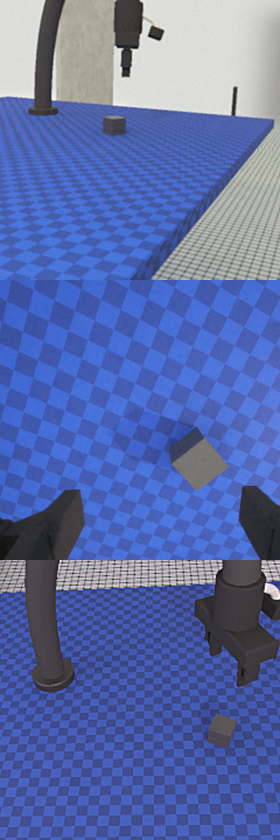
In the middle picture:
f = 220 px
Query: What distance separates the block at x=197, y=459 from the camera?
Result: 19.5 centimetres
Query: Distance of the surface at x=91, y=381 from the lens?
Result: 22.7 centimetres
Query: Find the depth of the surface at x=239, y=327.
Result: 20.4 centimetres
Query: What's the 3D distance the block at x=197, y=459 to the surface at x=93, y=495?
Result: 13.4 centimetres
